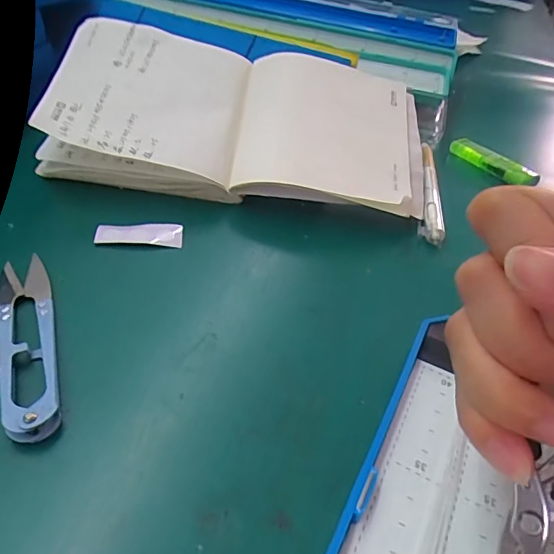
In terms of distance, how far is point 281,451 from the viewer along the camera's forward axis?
18.0 cm

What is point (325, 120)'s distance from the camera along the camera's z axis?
31.4cm

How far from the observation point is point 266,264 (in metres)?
0.256

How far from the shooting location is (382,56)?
1.522 feet

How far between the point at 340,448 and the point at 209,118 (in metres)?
0.219

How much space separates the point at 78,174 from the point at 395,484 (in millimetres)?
251

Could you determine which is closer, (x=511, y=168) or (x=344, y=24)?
(x=511, y=168)

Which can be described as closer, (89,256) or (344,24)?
(89,256)

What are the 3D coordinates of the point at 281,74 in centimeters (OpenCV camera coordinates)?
(0.3, -14.5, 33.5)

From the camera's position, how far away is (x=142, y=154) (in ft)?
0.911

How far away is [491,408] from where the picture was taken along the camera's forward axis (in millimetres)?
132

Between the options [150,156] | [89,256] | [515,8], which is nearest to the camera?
[89,256]

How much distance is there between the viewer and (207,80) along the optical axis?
322 mm

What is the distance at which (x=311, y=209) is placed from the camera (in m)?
0.295

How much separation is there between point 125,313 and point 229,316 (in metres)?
0.049

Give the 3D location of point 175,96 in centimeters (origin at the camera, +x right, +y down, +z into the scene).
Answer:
(-6.6, -11.8, 30.7)

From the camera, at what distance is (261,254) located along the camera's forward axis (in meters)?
0.265

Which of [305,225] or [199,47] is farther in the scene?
[199,47]

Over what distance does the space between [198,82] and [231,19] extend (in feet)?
0.776

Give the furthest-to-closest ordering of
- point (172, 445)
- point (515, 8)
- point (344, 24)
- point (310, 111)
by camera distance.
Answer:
point (515, 8) → point (344, 24) → point (310, 111) → point (172, 445)

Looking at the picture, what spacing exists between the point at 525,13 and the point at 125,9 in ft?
2.969

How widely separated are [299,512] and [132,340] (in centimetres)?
10.3

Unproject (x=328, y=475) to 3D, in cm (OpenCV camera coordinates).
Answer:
(1.9, 7.3, 17.4)
